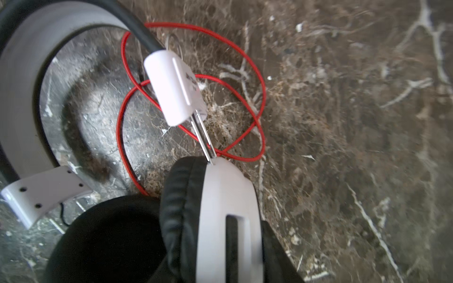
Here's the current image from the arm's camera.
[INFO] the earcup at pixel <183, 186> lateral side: left
